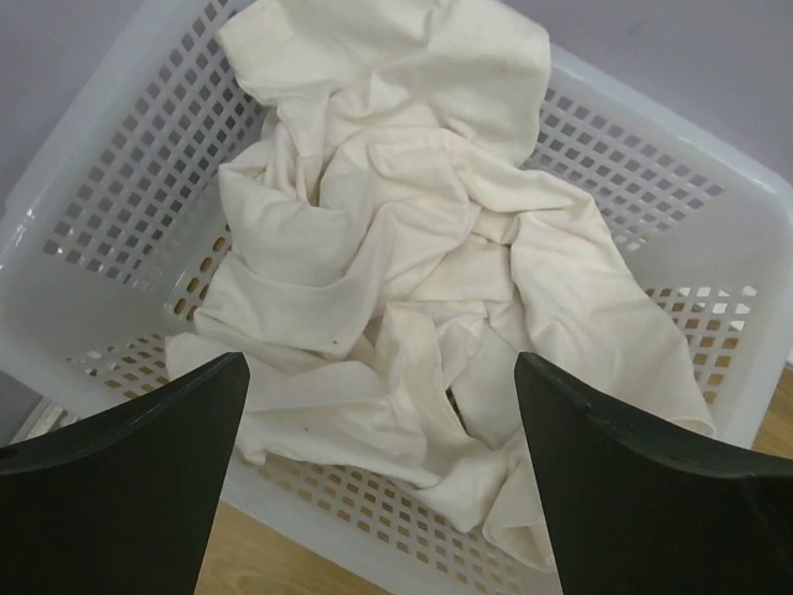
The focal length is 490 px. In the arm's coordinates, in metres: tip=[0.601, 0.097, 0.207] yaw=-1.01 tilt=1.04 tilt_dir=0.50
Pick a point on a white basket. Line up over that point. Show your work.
White basket: pixel (114, 232)
Where the gripper would land: (366, 372)
Gap right in the picture ≈ -0.135 m
Gap up in the picture ≈ 0.074 m
Picture right, in the arm's axes = (cos(yaw), sin(yaw)) = (cos(-1.01), sin(-1.01)) = (0.532, -0.847)
Picture up, in the arm's axes = (-sin(yaw), cos(yaw)) = (0.847, 0.532)
Move = gap right × picture right + gap up × picture up = -0.135 × (0.532, -0.847) + 0.074 × (0.847, 0.532) = (-0.009, 0.154) m
Target = tip + move = (0.601, 0.097) + (-0.009, 0.154) = (0.592, 0.251) m
Length of the move = √((-0.009)² + 0.154²) = 0.154 m
Already lined up (within 0.02 m)? 0.154 ≥ 0.02, so no
